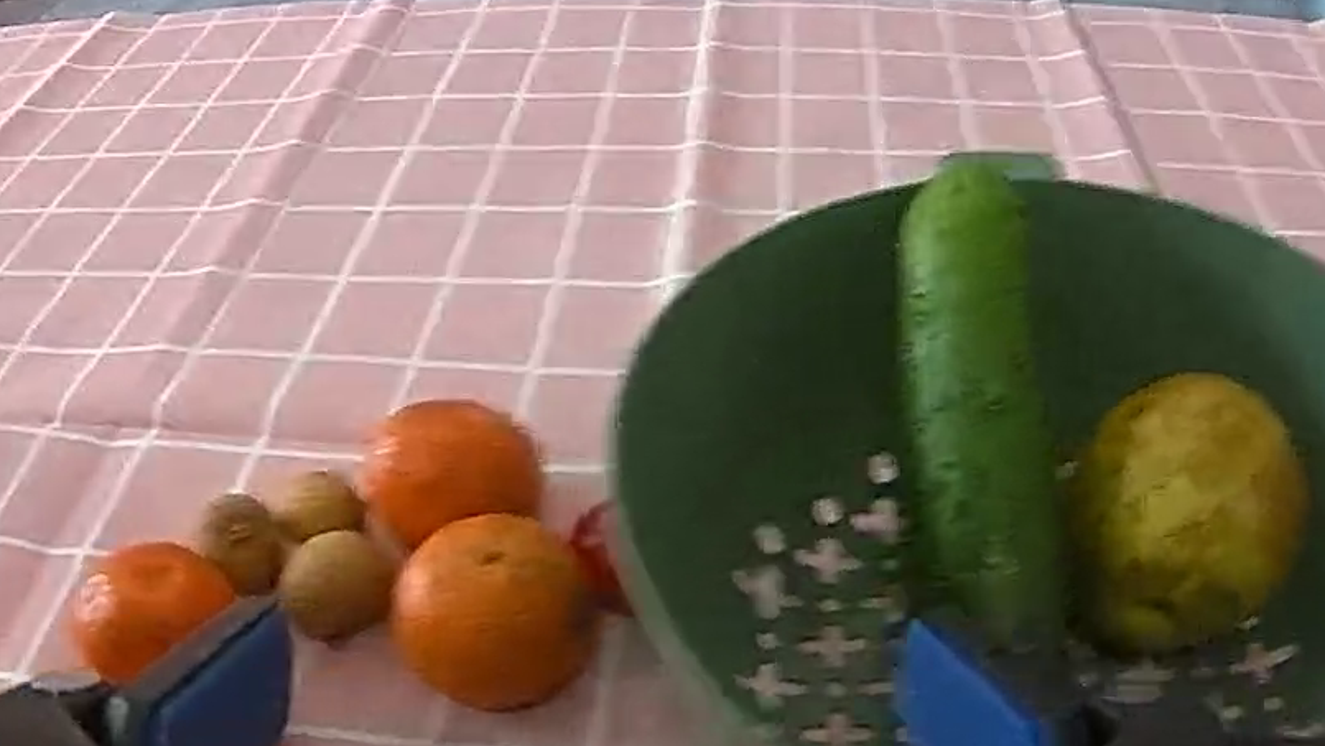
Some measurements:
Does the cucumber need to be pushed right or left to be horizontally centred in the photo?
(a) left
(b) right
(a) left
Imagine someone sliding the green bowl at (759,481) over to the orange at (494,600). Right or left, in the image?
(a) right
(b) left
(b) left
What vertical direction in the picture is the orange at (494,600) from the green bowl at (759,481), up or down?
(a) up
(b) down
(b) down
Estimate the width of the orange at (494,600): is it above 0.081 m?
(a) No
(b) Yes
(a) No
